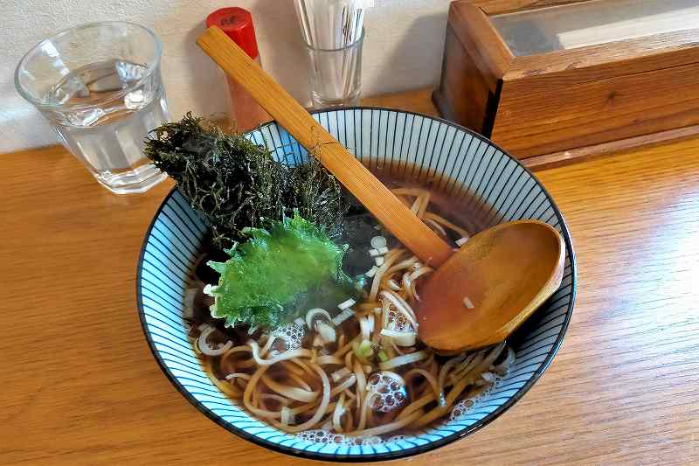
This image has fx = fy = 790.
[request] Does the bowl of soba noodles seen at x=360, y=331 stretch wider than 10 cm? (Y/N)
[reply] Y
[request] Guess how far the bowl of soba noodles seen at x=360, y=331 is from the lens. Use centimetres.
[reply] 37.3
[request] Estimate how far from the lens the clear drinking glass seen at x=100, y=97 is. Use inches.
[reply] 16.4
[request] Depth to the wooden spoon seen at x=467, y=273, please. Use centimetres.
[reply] 36.6
